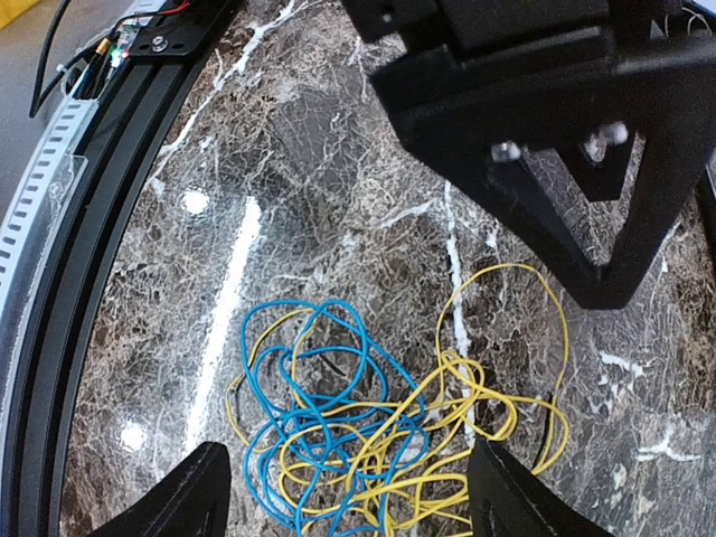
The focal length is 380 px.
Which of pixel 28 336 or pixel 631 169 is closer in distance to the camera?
pixel 28 336

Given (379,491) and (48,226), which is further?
(48,226)

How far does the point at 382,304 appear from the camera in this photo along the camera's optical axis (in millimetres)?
199

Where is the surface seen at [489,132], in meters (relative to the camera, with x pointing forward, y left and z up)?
(0.066, -0.027, 0.026)

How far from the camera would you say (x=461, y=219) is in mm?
213

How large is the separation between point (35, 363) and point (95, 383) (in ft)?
0.18

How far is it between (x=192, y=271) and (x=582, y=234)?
0.24 m

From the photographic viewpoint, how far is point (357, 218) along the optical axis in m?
0.21

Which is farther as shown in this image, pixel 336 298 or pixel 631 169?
pixel 631 169

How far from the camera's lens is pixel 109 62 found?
254 millimetres

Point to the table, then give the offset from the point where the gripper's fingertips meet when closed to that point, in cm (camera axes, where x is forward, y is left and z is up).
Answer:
(336,168), offset (12.9, 0.7, 11.2)

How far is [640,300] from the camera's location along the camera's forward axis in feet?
0.65

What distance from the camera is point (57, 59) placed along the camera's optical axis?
10.34 inches

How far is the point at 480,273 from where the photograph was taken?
0.669 feet

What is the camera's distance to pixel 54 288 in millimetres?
200

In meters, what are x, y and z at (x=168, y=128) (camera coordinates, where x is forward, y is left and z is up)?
(0.234, 0.124, 0.098)

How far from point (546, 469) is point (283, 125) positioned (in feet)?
0.85

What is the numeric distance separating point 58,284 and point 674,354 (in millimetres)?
410
